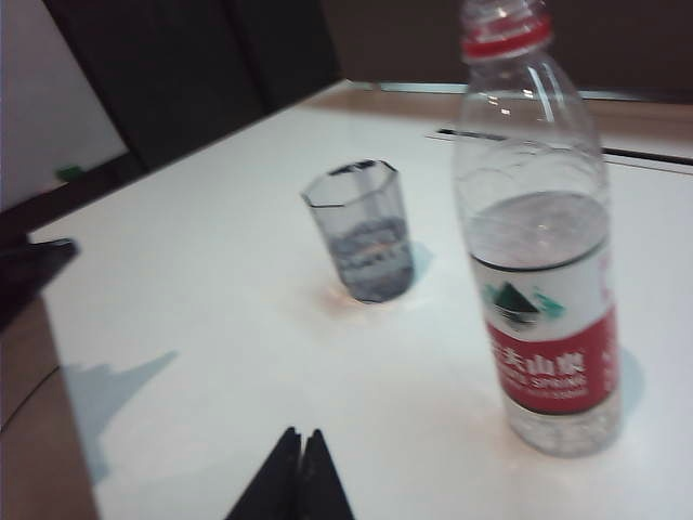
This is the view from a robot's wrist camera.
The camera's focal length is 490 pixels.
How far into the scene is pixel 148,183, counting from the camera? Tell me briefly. I'd estimate 95.8cm.
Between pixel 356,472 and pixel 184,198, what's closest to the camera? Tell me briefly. Pixel 356,472, I think.
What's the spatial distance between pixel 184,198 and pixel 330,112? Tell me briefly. Somewhere around 35.9cm.
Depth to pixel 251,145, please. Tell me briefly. Its depth is about 96.9cm.
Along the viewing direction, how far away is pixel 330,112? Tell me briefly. Its depth is about 100.6cm.
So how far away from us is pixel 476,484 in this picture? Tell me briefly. It's about 27.7cm away.
